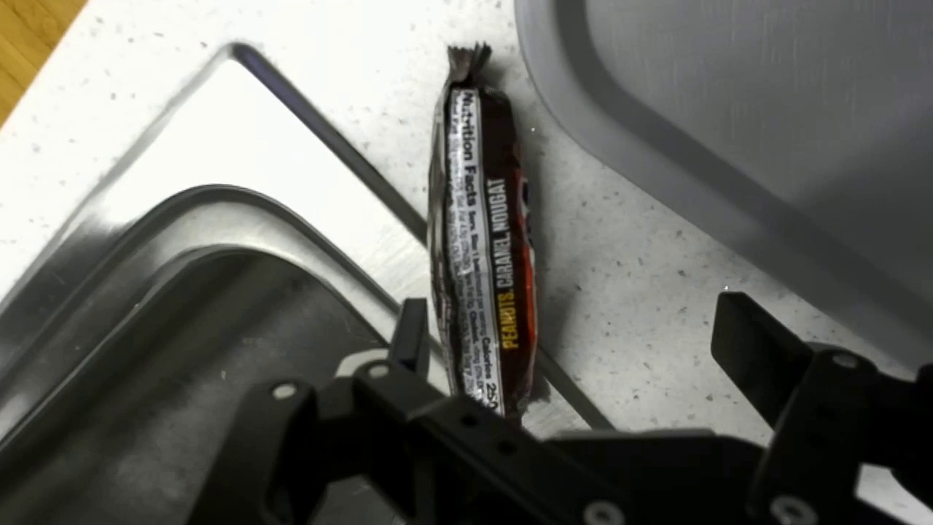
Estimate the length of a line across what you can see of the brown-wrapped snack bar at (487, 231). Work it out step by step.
Actual span ≈ 3.2 cm
Edge pixels: (428, 237), (528, 228)
Apparent span = sqrt((528 - 428)^2 + (237 - 228)^2) = 100 px
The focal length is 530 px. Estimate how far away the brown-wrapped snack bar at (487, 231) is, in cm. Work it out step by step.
Depth = focal length * actual span / apparent span = 530 * 3.2 / 100 = 17.0 cm
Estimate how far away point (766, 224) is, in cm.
16.3
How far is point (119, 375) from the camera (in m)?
0.380
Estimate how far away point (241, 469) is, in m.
0.085
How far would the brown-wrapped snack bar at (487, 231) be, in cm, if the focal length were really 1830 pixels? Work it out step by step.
Depth = focal length * actual span / apparent span = 1830 * 3.2 / 100 = 58.6 cm
